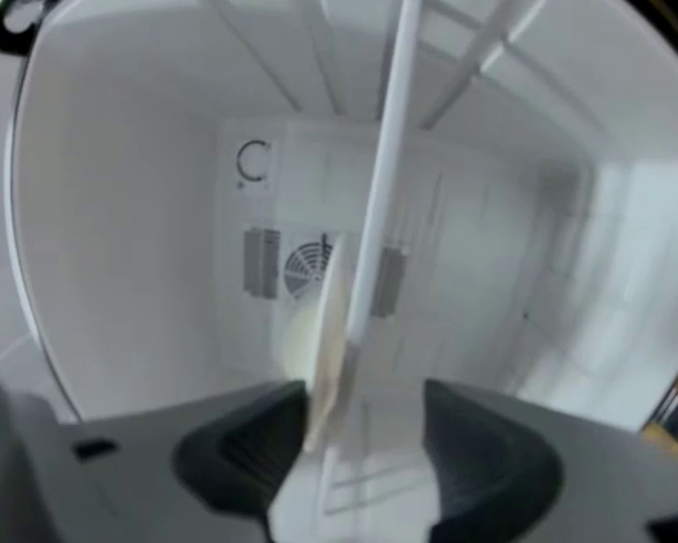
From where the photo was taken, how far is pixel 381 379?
30.0 cm

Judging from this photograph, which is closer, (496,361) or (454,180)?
(454,180)

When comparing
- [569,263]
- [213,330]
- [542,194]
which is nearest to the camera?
[569,263]

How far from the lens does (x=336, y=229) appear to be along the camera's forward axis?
24.8 cm

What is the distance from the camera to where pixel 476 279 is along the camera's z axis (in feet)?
0.802

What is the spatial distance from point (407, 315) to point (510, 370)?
147mm

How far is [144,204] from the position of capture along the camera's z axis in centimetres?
15.8

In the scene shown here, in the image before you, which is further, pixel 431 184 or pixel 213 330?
pixel 213 330

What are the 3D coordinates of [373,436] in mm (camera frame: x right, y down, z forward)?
(40, 204, 247)

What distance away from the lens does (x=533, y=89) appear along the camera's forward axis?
8.1cm

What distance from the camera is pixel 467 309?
0.840 feet

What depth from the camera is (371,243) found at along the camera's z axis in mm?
88

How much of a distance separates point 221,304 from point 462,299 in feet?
1.010

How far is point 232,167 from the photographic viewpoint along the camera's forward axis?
24.0cm

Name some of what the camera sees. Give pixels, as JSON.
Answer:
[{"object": "white plate", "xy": [327, 327]}]

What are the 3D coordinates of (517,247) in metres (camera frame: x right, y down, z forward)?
(0.208, -0.029, 0.226)

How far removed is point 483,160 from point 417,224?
103 mm

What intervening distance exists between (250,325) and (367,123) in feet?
0.922
